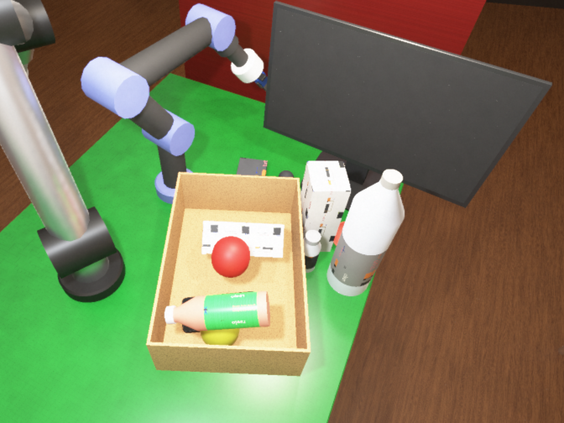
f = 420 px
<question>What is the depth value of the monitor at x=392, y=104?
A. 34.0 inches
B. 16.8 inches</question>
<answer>A. 34.0 inches</answer>
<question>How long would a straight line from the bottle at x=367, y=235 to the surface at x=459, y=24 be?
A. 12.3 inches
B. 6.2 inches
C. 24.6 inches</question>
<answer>C. 24.6 inches</answer>
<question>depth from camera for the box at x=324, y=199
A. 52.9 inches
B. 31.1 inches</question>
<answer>B. 31.1 inches</answer>
